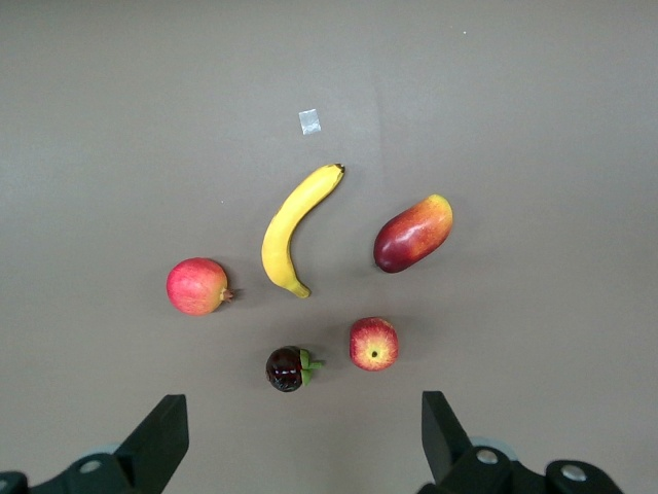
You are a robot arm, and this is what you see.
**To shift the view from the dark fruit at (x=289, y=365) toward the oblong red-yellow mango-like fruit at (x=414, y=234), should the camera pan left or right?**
right

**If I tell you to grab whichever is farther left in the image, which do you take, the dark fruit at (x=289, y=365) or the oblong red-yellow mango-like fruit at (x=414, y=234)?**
the dark fruit

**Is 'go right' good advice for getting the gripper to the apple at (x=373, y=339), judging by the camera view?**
yes

